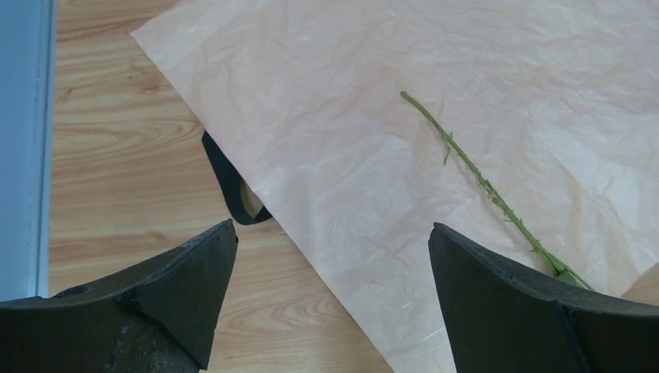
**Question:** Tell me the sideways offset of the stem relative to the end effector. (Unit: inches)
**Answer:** About 8.2 inches right.

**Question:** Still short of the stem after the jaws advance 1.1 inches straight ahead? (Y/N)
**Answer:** Y

